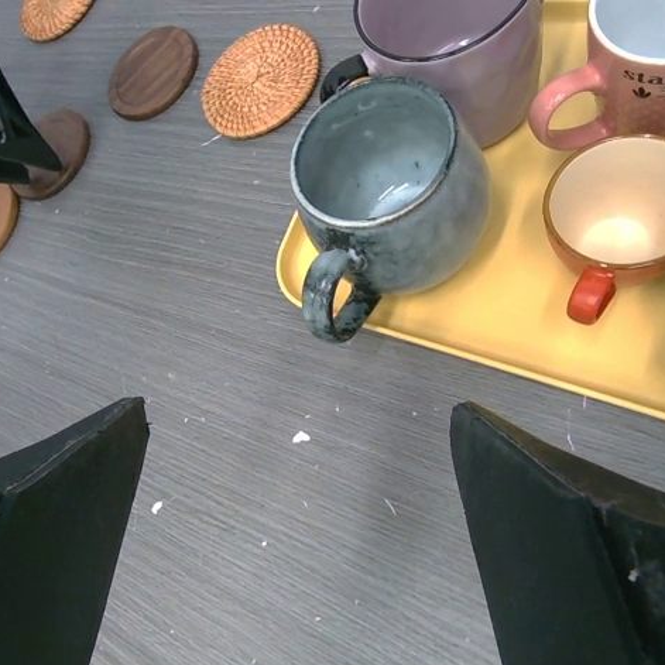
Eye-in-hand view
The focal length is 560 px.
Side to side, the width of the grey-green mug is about 9 centimeters.
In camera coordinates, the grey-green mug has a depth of 33 centimeters.
